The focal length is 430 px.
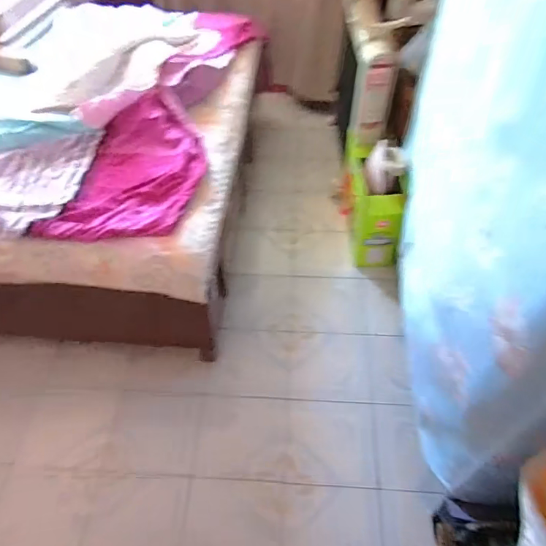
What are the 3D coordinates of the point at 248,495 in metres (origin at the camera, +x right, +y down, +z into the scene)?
(-0.075, 0.684, 1.229)

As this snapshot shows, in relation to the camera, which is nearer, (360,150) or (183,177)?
(183,177)

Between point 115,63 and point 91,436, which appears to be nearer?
point 91,436

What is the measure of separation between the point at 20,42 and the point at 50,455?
5.600 ft

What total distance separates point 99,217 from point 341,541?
3.754 ft

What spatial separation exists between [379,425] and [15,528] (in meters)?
1.160

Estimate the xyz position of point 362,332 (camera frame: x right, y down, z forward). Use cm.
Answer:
(35.2, 24.8, 170.3)

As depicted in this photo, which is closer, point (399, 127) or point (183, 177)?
point (183, 177)

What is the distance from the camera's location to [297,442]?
1.347m

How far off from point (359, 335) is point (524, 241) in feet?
3.277

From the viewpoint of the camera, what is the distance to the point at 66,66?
6.326 feet

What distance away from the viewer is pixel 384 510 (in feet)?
3.936

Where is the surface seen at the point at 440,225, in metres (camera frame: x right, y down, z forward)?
(0.409, -0.102, 1.114)

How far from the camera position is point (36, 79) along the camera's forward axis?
1.882 m

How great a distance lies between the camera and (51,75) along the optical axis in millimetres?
1897

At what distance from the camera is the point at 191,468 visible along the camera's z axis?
1274mm

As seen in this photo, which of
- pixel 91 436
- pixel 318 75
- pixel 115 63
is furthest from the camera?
pixel 318 75

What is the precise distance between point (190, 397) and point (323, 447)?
49.5cm

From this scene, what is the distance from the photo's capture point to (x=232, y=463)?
4.268 feet

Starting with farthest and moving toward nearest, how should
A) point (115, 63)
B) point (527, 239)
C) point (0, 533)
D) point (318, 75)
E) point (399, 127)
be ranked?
point (318, 75), point (399, 127), point (115, 63), point (0, 533), point (527, 239)

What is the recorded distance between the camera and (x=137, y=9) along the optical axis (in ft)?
6.819

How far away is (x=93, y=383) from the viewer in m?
1.472

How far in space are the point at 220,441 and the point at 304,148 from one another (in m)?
1.407
